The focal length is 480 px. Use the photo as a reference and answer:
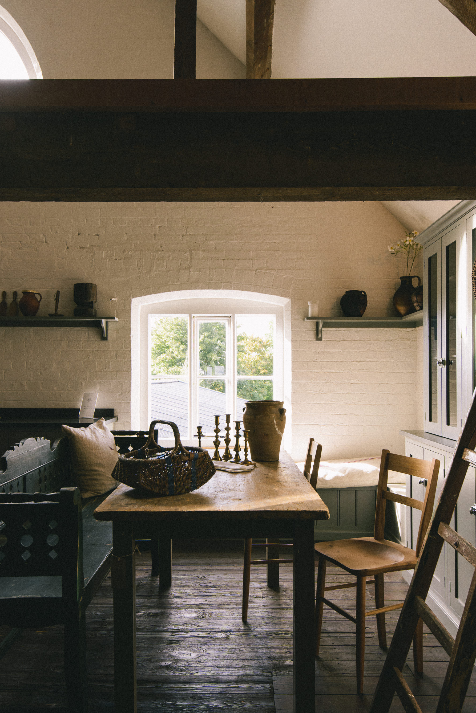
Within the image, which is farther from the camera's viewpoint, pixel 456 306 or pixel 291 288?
pixel 291 288

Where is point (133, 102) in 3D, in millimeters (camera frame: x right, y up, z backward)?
(-335, 816, -1541)

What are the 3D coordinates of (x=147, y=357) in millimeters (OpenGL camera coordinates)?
(-898, -5, -4769)

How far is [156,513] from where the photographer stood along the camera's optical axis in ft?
5.78

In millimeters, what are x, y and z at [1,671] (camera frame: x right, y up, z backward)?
(-1082, -1443, -2206)

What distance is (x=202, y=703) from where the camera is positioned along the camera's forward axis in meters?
1.97

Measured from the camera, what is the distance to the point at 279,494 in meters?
2.00

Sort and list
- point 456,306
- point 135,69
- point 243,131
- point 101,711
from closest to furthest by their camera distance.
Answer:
point 243,131 → point 101,711 → point 456,306 → point 135,69

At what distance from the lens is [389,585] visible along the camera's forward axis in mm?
3115

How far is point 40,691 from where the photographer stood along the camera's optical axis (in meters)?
2.06

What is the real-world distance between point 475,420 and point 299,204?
3028mm

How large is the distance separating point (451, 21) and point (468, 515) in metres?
2.38

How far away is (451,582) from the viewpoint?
2482 mm

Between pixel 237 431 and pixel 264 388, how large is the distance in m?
2.00

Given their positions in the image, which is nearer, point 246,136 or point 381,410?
point 246,136

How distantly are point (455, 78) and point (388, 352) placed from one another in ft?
10.1

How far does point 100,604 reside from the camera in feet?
9.38

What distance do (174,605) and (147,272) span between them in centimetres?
280

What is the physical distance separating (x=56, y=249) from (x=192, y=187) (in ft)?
10.5

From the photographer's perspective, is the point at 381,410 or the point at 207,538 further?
the point at 381,410

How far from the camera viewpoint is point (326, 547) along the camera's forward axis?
7.91 feet

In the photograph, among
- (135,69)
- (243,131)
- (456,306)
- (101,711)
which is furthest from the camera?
(135,69)

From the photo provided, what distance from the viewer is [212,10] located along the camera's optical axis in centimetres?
408
